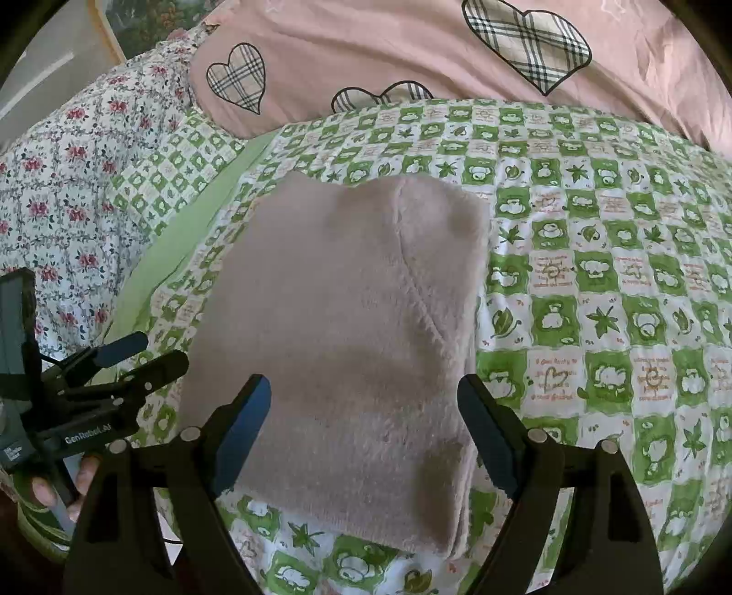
Estimate how far from the lens the surface at column 490, row 359 is. (in mm) Leave out the unit. 186
please estimate depth for the fuzzy beige knit garment near column 339, row 348
(in mm) Leave out the unit. 165
is the surface at column 297, row 122 more distant from the lens than the surface at column 214, row 274 Yes.
I need the depth offset of the surface at column 416, row 259 relative to the surface at column 337, row 369, please. (in mm) Leave out the unit. 29
How far is the surface at column 440, row 213 from where the picture was taken (mm)? Leave out the unit. 213
